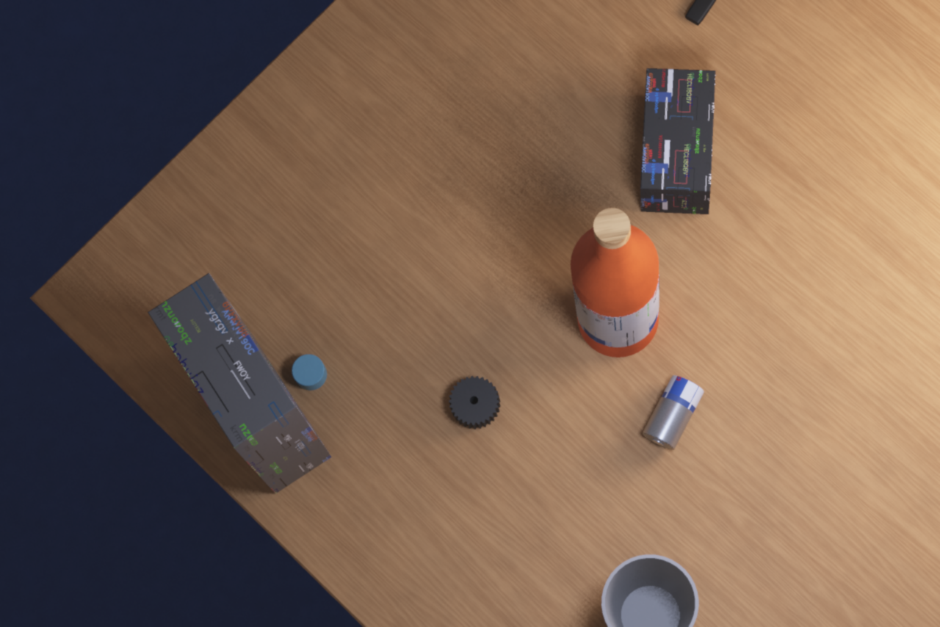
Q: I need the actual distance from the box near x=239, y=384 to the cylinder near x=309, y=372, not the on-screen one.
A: 0.21 m.
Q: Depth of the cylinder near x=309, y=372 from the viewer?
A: 2.15 m.
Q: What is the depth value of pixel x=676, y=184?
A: 2.11 m.
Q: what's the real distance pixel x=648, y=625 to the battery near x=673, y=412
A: 0.19 m.
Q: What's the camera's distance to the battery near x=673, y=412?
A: 2.10 m.
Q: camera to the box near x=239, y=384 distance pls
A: 1.94 m.
